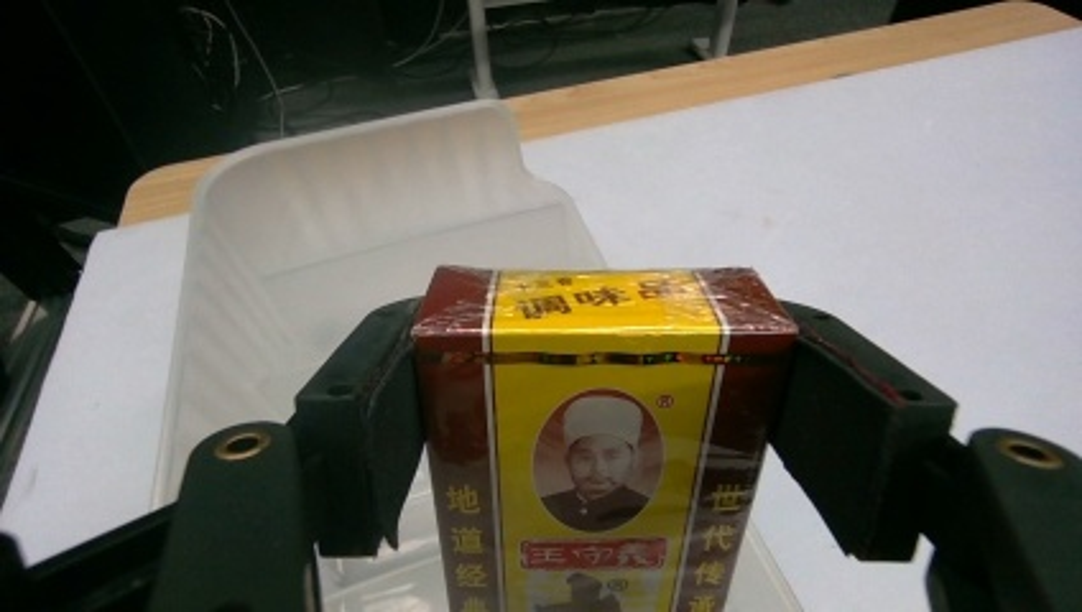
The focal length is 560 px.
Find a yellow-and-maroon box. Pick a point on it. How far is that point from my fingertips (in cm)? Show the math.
Where the fingertips would meet: pixel (588, 343), depth ≈ 11.4 cm
Yellow-and-maroon box: pixel (603, 376), depth ≈ 8.0 cm
Ahead = object depth − fingertip depth = 8.0 − 11.4 = -3.4 cm
Right of the fingertips ≈ -0.1 cm
Down from the fingertips ≈ 0.3 cm
Straight-line distance = √(ahead² + right² + down²) = √((-3.4)² + (-0.1)² + 0.3²) = 3.4 cm
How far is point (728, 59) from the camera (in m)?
0.464
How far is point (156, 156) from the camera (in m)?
1.250
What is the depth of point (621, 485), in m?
0.090
